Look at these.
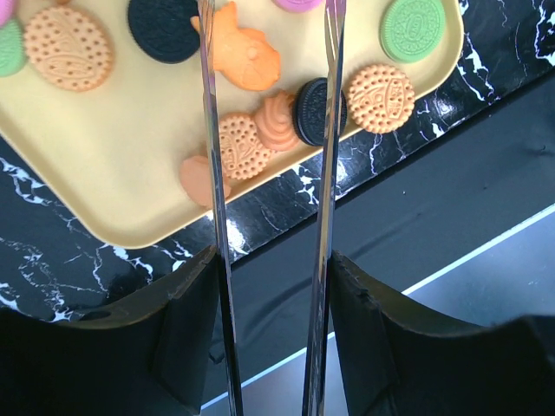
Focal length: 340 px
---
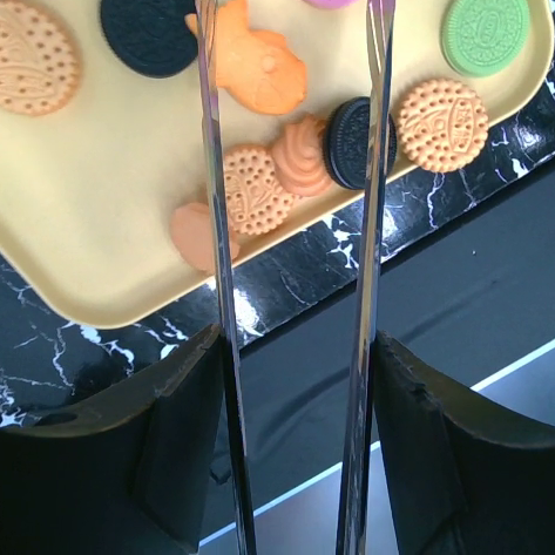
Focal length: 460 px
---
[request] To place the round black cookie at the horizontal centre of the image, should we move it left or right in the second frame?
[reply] right
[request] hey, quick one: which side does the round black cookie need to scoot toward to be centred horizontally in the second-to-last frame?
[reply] right
